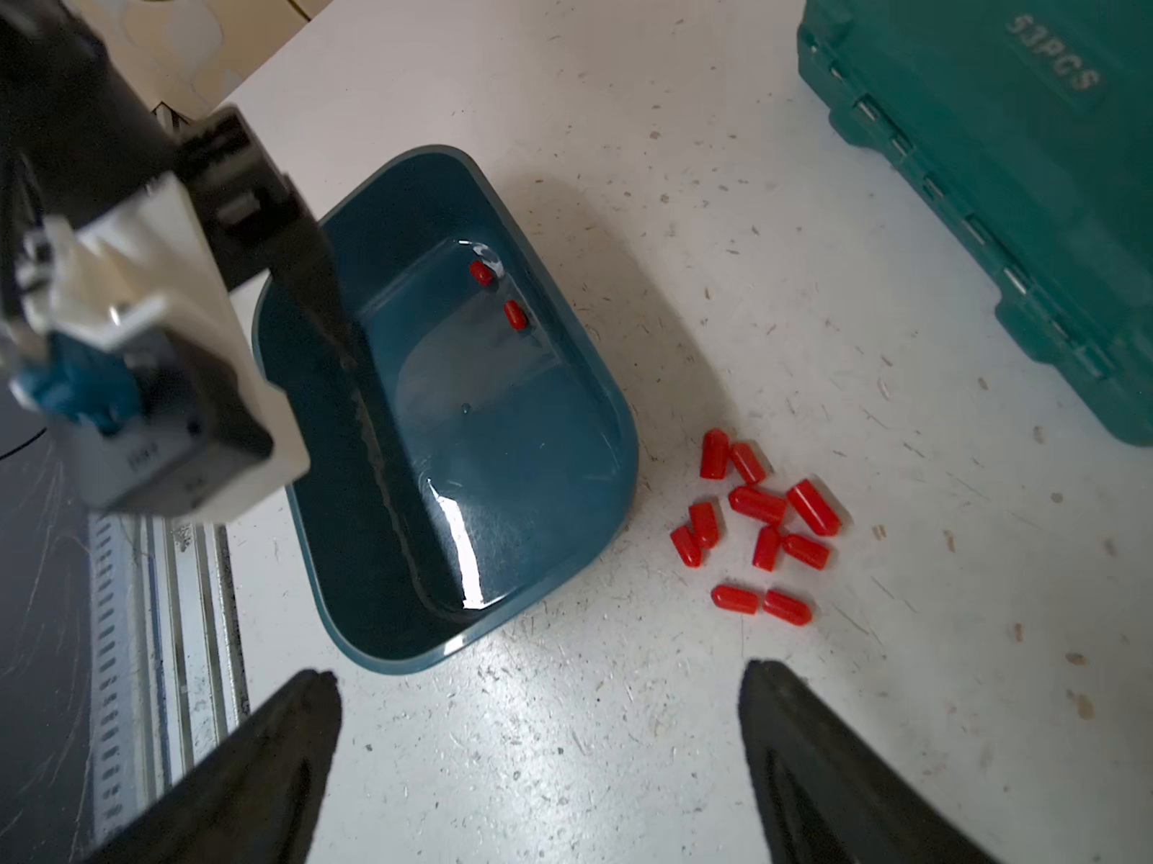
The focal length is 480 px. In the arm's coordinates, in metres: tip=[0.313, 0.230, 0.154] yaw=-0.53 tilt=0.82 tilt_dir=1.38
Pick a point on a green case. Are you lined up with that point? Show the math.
Green case: at (1024, 224)
Where the gripper would land, going straight down: (637, 633)
Gap right in the image ≈ 0.157 m
Gap up in the image ≈ 0.142 m
Image right, in the arm's axes = (cos(yaw), sin(yaw)) = (cos(-0.53), sin(-0.53)) = (0.863, -0.506)
Image up, in the arm's axes = (-sin(yaw), cos(yaw)) = (0.506, 0.863)
Move = gap right × image right + gap up × image up = 0.157 × (0.863, -0.506) + 0.142 × (0.506, 0.863) = (0.207, 0.043) m
Target = tip + move = (0.313, 0.230) + (0.207, 0.043) = (0.520, 0.273) m
Distance to move = √(0.207² + 0.043²) = 0.211 m
Lined up (within 0.02 m)? 0.211 ≥ 0.02, so no
